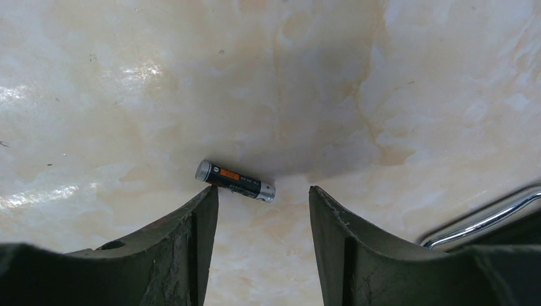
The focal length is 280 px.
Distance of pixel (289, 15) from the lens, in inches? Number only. 4.0
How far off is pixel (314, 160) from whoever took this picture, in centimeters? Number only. 14.9
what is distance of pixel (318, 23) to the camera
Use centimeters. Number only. 10.6
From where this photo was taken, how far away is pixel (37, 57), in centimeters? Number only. 10.2
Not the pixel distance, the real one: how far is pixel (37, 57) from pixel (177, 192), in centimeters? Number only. 8.4
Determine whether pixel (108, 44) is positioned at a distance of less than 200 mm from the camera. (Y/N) Y
